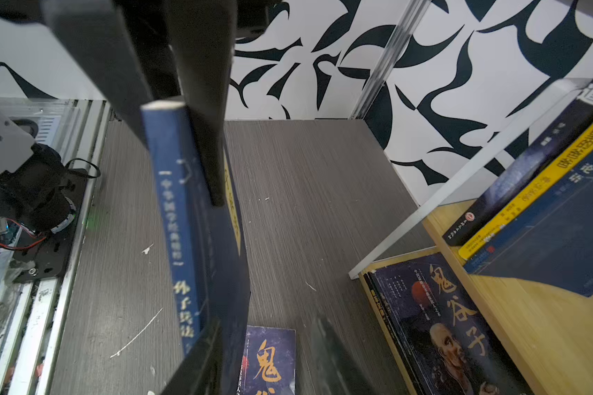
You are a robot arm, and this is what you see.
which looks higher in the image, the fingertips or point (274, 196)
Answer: point (274, 196)
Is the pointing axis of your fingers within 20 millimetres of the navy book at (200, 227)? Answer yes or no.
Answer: no
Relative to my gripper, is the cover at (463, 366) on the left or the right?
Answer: right
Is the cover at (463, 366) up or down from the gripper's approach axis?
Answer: down
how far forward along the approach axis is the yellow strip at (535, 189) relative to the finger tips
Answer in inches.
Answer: approximately 4 inches
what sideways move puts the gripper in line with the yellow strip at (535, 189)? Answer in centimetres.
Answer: right 22 centimetres
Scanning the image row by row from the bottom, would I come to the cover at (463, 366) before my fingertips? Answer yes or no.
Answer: yes
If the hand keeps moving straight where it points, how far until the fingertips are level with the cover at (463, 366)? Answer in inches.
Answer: approximately 5 inches
